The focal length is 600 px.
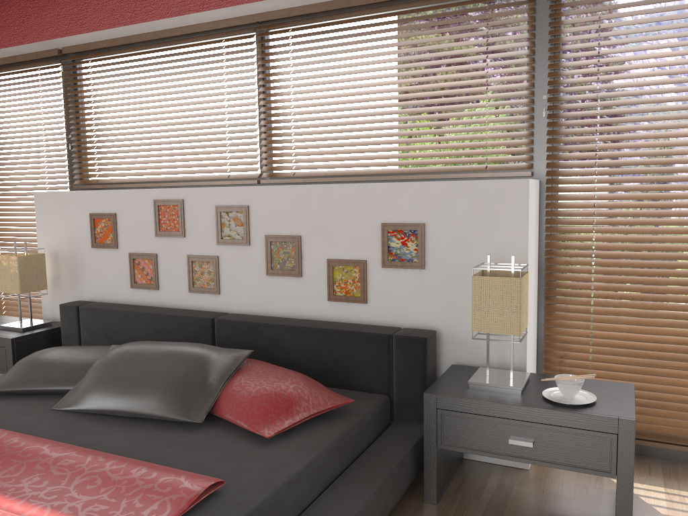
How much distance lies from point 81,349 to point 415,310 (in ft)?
5.08

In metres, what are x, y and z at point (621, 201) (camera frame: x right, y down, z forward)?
(1.18, -0.24, 2.54)

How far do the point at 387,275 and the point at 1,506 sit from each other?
1.66 m

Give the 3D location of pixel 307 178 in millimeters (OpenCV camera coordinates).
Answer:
(-193, -420, 3146)

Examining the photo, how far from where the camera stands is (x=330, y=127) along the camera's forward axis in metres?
3.09

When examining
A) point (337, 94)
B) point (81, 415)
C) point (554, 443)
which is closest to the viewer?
point (554, 443)

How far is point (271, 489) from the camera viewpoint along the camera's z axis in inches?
67.6

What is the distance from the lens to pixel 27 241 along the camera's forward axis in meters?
4.08

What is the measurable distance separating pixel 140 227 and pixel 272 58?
1.17m

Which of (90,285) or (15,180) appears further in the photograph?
(15,180)

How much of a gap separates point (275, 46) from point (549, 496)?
2458 millimetres

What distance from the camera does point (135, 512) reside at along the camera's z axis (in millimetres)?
1550

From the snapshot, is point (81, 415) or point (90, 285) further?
point (90, 285)

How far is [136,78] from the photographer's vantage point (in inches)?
139

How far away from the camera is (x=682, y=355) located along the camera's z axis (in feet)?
8.08

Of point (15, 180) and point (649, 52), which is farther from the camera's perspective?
point (15, 180)

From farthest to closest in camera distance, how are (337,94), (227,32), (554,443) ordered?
1. (227,32)
2. (337,94)
3. (554,443)

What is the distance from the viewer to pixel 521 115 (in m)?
2.68

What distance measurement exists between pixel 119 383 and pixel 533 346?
1.75 m

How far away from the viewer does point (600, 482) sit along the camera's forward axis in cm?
236

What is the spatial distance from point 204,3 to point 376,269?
1.65 m

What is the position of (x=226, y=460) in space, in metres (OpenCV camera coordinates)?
(-0.38, 0.65, 1.91)

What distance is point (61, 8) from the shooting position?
11.5ft
